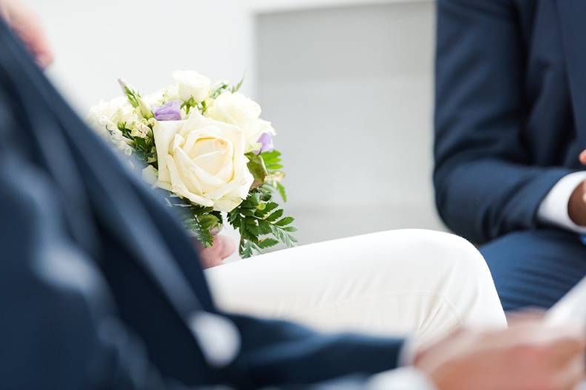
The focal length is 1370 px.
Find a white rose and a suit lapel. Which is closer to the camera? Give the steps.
White rose: at (203, 161), depth ≈ 145.3 cm
Suit lapel: at (96, 165), depth ≈ 95.9 cm
Depths: 95.9 < 145.3
Closer to the camera: suit lapel
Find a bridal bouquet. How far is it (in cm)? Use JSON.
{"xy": [203, 156], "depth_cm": 144.9}
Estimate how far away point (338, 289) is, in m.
1.30
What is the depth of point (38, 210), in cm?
89.1
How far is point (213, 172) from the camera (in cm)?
145.5
